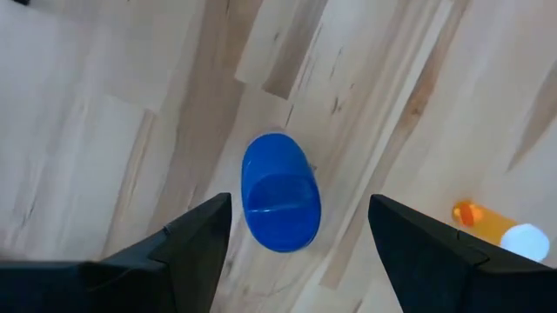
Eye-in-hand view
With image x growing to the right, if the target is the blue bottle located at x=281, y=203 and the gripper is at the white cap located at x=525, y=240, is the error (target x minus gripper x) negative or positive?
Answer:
negative
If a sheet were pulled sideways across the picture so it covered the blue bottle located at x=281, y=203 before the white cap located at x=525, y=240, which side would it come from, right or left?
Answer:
left
